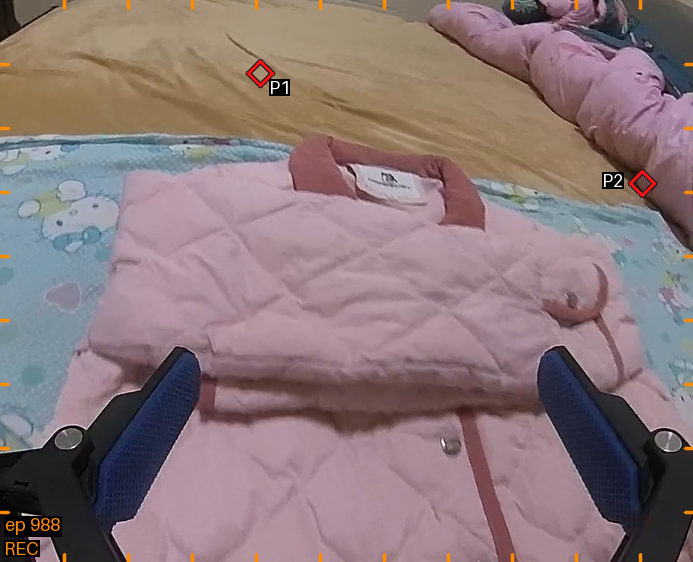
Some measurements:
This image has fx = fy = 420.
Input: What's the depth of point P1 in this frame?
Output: 0.69 metres
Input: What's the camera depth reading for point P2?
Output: 0.77 metres
